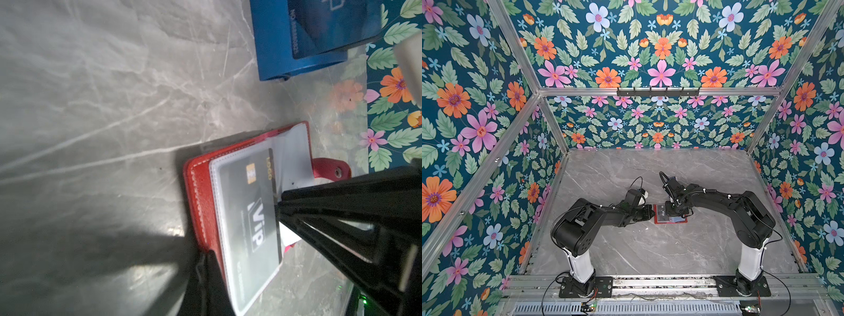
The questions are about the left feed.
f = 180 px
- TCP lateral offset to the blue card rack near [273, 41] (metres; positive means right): +0.04
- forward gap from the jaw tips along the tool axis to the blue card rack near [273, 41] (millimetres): 84
